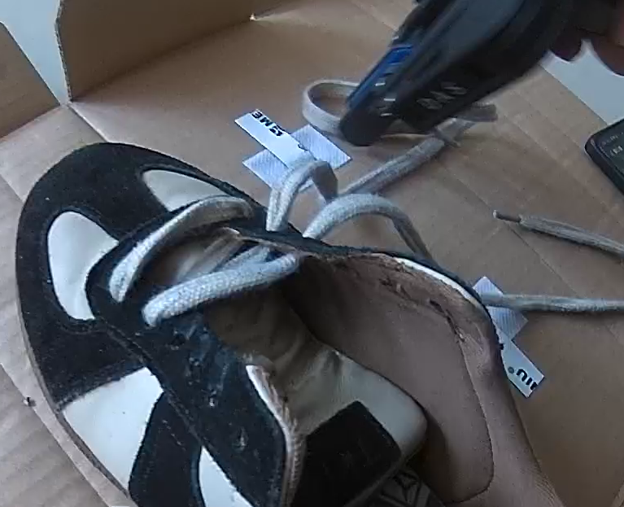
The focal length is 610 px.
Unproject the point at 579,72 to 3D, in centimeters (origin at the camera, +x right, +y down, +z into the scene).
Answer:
(20.5, -14.6, 41.8)

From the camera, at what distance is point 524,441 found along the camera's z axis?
0.155 meters

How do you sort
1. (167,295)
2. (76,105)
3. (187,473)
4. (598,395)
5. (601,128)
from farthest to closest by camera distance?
(601,128) > (76,105) > (598,395) > (167,295) > (187,473)

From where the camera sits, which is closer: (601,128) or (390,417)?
(390,417)

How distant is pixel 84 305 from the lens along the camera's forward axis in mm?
172

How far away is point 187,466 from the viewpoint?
0.443 ft

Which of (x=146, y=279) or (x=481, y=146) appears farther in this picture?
(x=481, y=146)

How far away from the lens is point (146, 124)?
28.7cm

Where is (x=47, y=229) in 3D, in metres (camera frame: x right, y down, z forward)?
(-0.089, -0.011, 0.192)

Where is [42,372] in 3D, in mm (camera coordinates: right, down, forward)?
(-85, 36, 175)

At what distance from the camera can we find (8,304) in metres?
0.221

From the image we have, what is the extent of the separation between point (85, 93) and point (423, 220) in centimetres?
18.0

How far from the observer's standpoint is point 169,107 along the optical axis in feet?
0.974

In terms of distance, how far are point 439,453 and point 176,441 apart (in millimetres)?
84

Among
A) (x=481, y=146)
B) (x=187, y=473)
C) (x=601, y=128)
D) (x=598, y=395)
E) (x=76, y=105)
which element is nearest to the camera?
(x=187, y=473)

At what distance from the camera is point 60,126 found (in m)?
0.278

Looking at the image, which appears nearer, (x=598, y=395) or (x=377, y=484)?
(x=377, y=484)

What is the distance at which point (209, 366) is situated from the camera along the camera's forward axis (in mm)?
139

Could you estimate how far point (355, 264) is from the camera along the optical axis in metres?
0.157

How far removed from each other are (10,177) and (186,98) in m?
0.098

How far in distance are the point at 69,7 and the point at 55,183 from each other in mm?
103

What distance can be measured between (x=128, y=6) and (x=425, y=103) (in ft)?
0.527

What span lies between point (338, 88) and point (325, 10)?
0.080 m
